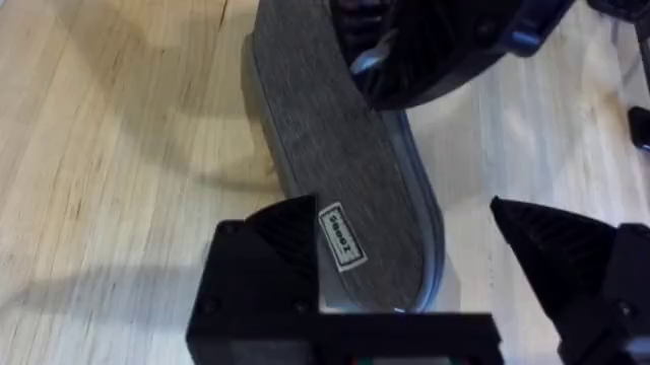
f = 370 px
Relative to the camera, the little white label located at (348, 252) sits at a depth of 20 centimeters.
